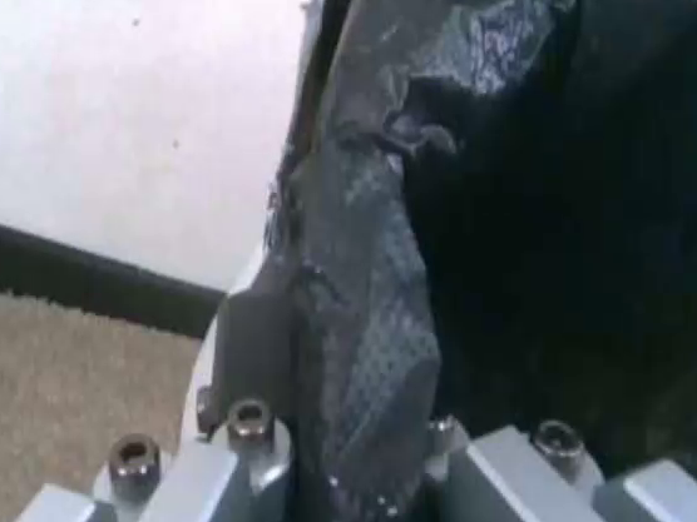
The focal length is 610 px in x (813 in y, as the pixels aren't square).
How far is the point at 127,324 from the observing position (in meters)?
0.575

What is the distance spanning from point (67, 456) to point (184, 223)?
17.9 centimetres

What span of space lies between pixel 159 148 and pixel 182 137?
0.020 metres

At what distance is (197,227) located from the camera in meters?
0.540

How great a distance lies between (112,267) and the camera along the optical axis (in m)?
0.540

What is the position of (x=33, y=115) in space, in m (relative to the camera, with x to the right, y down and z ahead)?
(-0.237, -0.082, 0.428)

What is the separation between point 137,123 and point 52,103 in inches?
2.53

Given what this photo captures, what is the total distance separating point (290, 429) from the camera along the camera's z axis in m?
0.105

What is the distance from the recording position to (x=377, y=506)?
9.5 cm

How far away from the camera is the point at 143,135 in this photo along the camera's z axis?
1.526 ft

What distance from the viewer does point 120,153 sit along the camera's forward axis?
46.9 cm

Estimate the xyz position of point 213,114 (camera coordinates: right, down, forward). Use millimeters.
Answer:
(-107, -87, 471)

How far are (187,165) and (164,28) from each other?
0.340 feet

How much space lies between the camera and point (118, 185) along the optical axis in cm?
49.0

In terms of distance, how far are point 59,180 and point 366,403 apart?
1.470 feet

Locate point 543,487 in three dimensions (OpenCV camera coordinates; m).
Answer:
(0.026, 0.023, 0.088)

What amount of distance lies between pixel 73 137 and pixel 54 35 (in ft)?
0.235

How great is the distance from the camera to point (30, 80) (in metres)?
0.410
